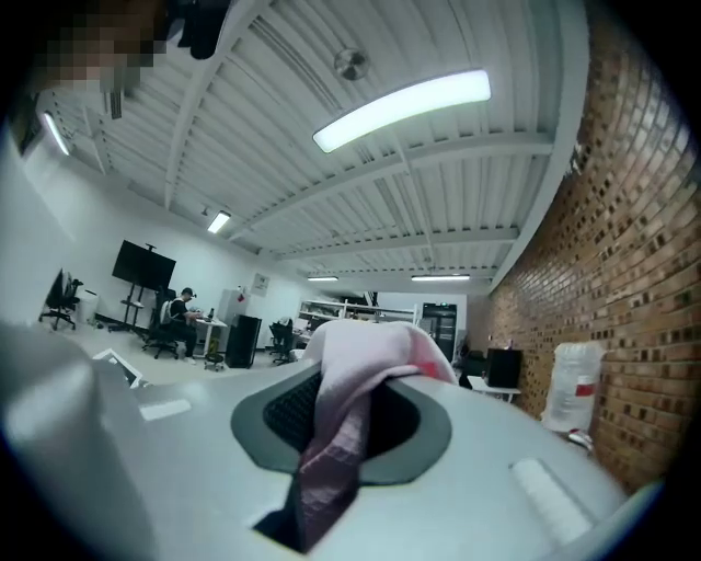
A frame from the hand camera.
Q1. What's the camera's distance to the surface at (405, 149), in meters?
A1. ~1.512 m

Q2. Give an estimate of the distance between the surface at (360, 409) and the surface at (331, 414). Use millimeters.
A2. ~16 mm

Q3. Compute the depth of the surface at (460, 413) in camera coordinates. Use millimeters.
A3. ~46 mm

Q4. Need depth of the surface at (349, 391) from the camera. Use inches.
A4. ~2.9 in

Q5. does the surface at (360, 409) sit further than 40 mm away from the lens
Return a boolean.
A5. true

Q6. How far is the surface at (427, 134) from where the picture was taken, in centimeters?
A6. ~127.9 cm

